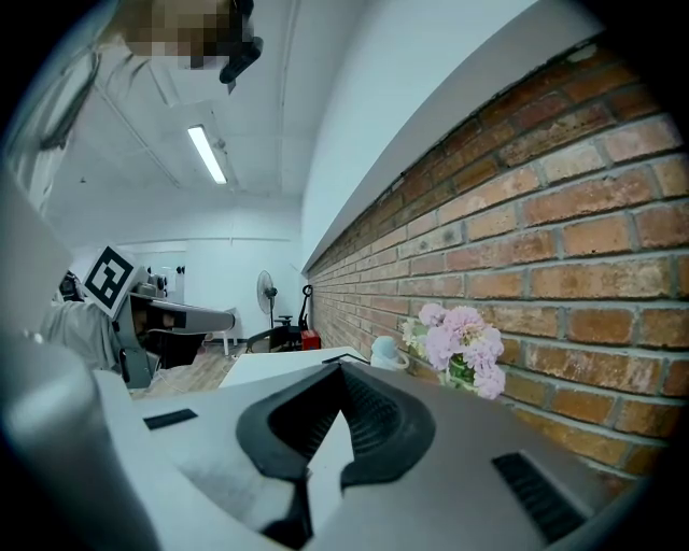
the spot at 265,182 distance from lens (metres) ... 2.73
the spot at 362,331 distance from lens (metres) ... 0.78
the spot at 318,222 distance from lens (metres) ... 1.24
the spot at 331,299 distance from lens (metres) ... 1.40
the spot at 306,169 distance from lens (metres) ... 2.38
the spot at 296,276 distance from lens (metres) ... 3.17
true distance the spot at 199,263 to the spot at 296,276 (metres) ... 2.06
